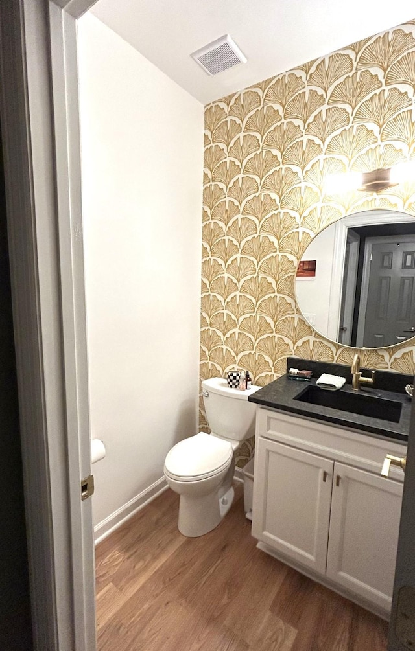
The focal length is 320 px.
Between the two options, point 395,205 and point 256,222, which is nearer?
point 395,205

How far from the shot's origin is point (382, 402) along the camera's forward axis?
1632 millimetres

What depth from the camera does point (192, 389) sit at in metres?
2.48

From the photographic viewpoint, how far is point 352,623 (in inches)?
54.7

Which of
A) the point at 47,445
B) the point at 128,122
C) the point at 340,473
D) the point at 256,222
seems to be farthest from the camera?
the point at 256,222

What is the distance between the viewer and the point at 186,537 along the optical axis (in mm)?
1843

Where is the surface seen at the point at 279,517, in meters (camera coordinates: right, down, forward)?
(0.36, 0.97, 1.62)

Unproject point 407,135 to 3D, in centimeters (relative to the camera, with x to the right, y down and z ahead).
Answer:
(99, -95, 159)

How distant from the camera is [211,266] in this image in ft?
7.80

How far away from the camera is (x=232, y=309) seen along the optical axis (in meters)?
2.29

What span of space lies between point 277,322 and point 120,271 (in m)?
1.04

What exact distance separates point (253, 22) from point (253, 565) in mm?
2719

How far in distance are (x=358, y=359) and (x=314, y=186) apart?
40.5 inches

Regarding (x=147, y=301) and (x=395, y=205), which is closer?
(x=395, y=205)

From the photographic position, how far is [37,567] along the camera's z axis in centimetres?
82

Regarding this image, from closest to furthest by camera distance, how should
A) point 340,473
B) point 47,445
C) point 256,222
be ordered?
point 47,445, point 340,473, point 256,222

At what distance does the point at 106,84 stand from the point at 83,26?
22cm

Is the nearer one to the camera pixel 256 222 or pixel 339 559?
pixel 339 559

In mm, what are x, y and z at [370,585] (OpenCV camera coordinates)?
(700, 1120, 1379)

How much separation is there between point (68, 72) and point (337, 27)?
5.24 feet

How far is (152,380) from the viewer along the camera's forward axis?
209 centimetres

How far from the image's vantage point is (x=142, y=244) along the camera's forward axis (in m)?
1.92

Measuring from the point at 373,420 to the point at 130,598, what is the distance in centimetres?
137
